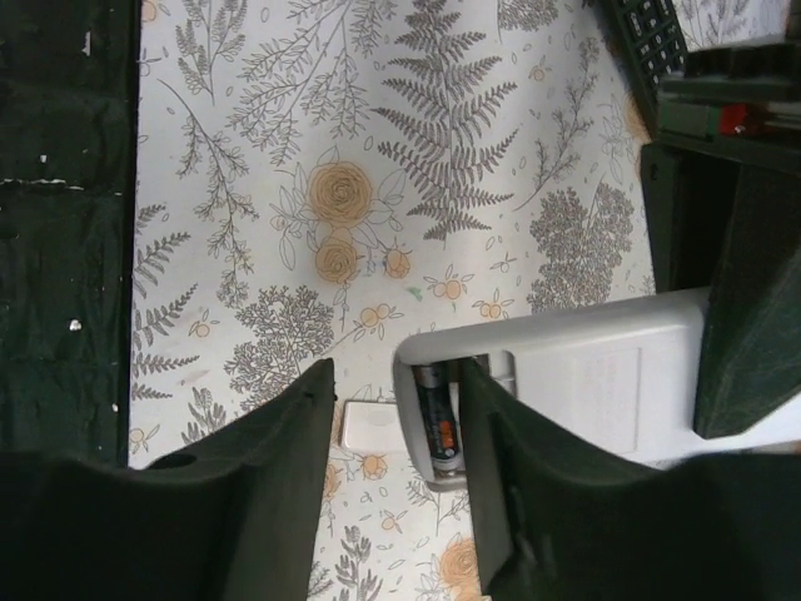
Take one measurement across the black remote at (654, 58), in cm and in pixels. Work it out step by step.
True size: about 4.6 cm
Edges: (626, 69), (686, 46)
Size in pixels = sqrt((686 - 626)^2 + (69 - 46)^2) = 64 px
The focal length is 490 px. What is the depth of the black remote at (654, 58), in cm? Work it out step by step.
Depth = focal length * true size / size in pixels = 490 * 4.6 / 64 = 35.2 cm
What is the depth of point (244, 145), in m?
0.281
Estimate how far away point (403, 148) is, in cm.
30.9
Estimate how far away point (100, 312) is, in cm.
27.4
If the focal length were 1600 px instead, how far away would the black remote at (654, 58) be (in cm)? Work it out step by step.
Depth = focal length * true size / size in pixels = 1600 * 4.6 / 64 = 115.0 cm
